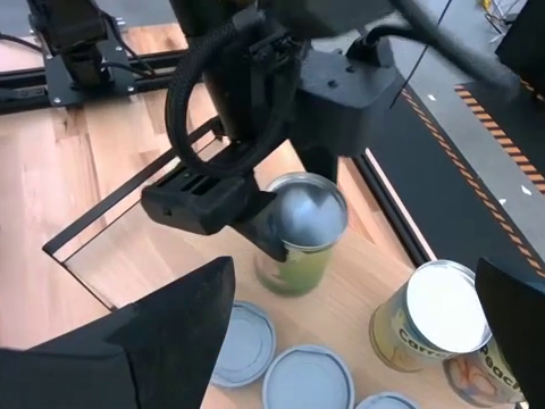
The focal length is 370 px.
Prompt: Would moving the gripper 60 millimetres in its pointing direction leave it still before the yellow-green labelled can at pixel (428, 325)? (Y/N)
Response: Y

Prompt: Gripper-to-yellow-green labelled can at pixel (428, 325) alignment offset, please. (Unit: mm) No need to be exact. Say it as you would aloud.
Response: Sixty millimetres right / one hundred twelve millimetres down

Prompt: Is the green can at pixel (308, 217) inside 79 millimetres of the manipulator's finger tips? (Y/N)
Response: N

